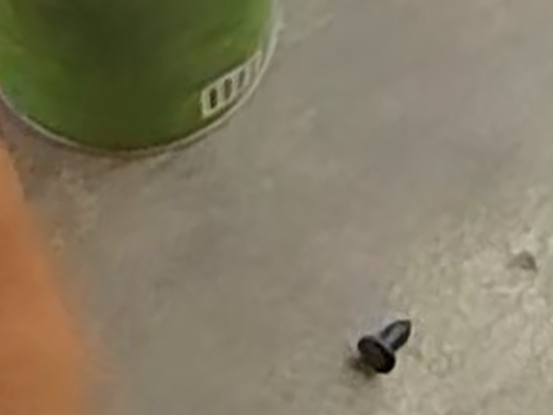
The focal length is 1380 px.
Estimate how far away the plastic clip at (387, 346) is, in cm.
46.2
